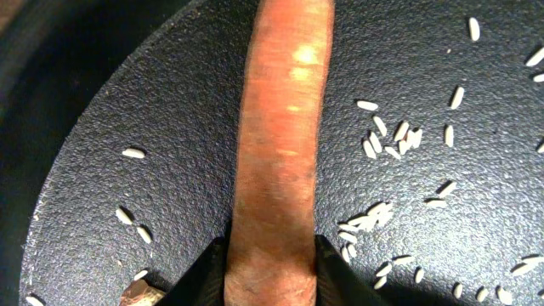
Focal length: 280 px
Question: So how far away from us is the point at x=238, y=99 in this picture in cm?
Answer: 8.7 centimetres, roughly.

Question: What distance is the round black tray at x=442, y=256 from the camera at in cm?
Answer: Looks like 10.3 centimetres.

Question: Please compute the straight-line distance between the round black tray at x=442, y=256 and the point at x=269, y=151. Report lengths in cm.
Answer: Just about 8.0 centimetres.

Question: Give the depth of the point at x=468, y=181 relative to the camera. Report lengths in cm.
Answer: The depth is 9.6 centimetres.

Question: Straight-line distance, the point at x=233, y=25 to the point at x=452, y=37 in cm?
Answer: About 6.7 centimetres, straight-line.

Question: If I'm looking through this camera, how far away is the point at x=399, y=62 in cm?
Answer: I'd say 8.6 centimetres.

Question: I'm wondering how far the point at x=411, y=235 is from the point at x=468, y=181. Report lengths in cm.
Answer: Estimated: 2.7 centimetres.

